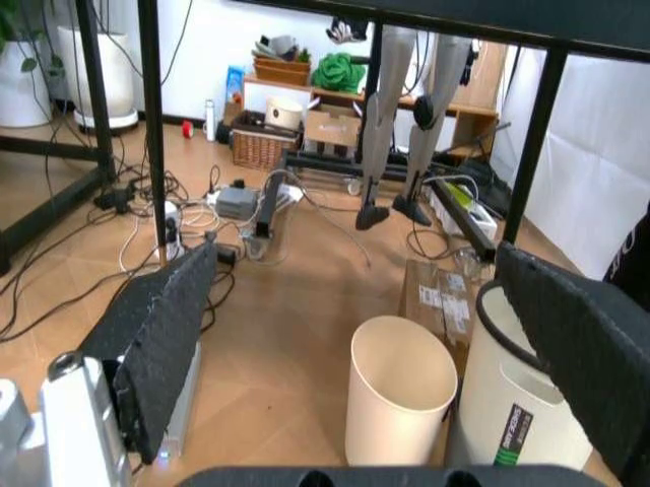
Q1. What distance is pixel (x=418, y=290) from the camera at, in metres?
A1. It's about 0.988 m away.

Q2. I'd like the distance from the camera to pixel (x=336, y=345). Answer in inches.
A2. Close to 43.0 in.

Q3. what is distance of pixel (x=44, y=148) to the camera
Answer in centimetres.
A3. 166.5 cm, roughly.

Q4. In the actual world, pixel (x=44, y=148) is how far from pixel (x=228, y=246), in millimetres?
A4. ~1094 mm

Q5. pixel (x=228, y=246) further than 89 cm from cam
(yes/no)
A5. yes

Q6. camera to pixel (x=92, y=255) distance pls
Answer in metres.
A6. Maybe 1.282 m.

